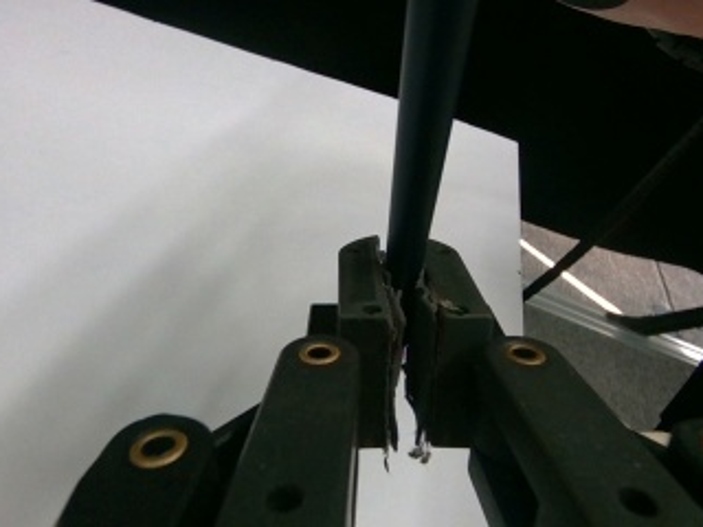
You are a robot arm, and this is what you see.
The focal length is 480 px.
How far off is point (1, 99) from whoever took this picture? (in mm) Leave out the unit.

315

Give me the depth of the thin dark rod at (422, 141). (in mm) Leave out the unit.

72

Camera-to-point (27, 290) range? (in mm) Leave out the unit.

209

